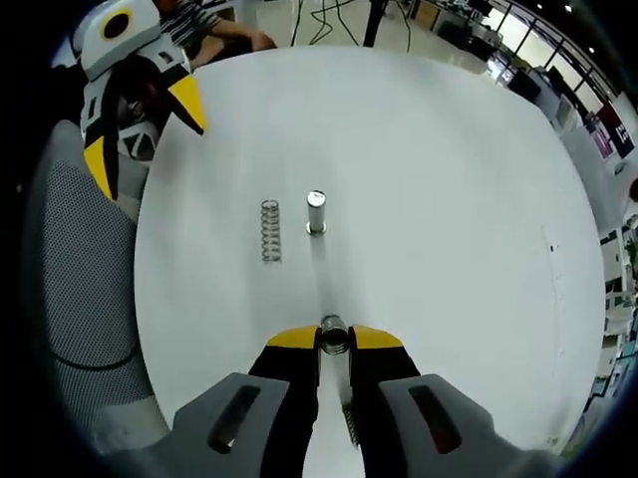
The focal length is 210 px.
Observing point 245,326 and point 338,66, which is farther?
point 338,66

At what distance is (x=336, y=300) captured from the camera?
0.546ft

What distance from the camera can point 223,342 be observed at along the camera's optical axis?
0.15m

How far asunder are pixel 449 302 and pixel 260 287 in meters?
0.17

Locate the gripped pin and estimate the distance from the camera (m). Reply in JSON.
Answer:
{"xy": [332, 337], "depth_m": 0.116}

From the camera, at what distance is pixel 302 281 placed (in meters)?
0.17

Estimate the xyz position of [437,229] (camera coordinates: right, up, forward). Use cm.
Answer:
(11.0, 0.8, 19.2)

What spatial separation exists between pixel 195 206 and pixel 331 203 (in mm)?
138

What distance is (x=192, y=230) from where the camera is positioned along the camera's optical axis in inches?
6.94

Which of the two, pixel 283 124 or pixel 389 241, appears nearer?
pixel 389 241

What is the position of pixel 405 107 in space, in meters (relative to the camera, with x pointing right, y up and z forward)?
(0.113, 0.189, 0.250)

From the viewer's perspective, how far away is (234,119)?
0.733 feet

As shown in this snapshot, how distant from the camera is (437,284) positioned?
0.17 meters

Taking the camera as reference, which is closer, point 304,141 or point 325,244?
point 325,244

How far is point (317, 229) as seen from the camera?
6.90 inches

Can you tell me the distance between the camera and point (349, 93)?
25.0cm

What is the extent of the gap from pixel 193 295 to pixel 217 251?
0.05m

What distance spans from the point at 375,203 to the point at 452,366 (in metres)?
0.18
